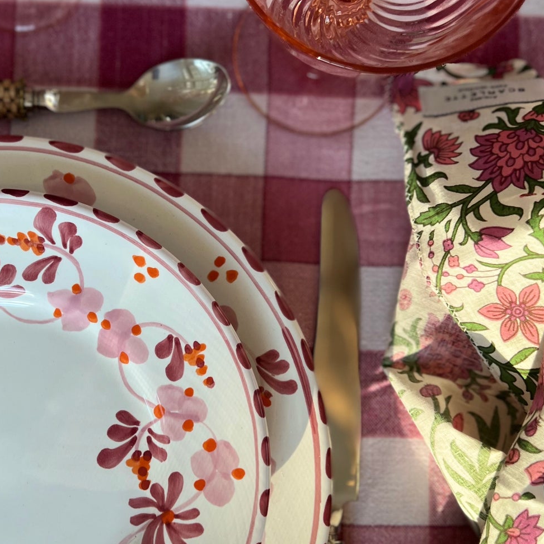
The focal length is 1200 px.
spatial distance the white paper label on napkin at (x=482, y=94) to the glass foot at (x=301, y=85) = 7.0 centimetres
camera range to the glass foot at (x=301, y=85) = 46.8 centimetres
